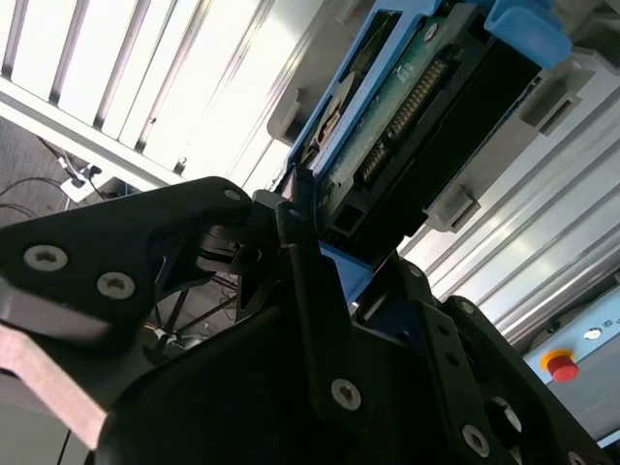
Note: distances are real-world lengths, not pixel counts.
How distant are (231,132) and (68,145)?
0.508 feet

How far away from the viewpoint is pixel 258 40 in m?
0.307

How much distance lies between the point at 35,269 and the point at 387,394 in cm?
6.8

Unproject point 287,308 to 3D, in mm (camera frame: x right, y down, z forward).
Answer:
(-5, 17, 83)

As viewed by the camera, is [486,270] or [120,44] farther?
[486,270]

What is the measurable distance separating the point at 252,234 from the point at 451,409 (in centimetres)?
6.6

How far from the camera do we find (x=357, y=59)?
18.3cm

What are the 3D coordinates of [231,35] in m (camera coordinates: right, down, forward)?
(-0.062, -0.157, 0.306)

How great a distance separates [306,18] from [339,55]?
38 millimetres

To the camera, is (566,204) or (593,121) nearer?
(593,121)

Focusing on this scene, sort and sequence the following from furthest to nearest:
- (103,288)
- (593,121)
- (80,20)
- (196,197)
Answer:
(593,121) > (80,20) > (196,197) > (103,288)

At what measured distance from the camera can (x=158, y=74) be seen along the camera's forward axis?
0.323m

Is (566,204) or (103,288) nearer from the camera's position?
(103,288)

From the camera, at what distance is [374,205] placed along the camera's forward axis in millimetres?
121

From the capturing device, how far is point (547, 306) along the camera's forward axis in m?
0.447

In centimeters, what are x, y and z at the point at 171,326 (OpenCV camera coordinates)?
(-42.8, 30.2, 120.5)

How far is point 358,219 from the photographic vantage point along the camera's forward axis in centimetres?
12.4

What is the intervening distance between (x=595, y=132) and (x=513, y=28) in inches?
12.86

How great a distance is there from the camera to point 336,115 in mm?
175

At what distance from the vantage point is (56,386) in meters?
0.061

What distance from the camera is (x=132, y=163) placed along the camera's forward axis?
14.56 inches

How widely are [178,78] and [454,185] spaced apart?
0.264 m

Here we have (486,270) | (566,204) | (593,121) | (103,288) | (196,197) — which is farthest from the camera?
(486,270)
